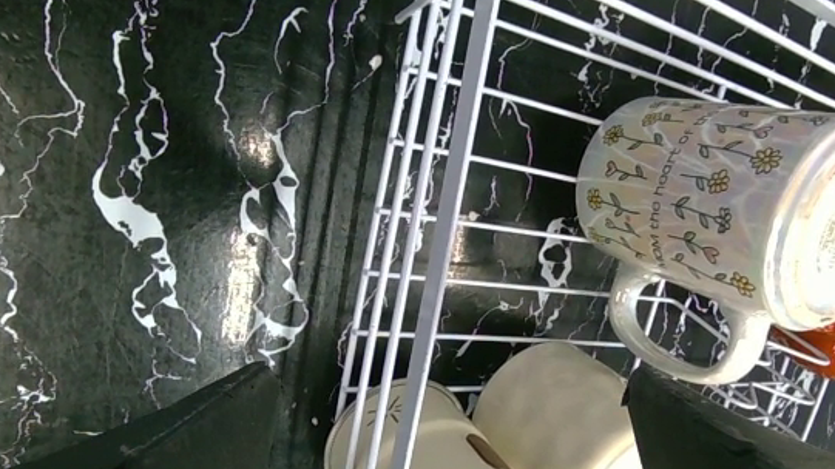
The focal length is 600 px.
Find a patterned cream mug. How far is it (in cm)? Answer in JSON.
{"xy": [767, 210], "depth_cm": 21.7}
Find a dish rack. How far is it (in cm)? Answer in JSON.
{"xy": [494, 6], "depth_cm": 16.2}
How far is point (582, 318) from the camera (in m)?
0.377
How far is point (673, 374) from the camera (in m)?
0.289
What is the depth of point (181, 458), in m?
0.094
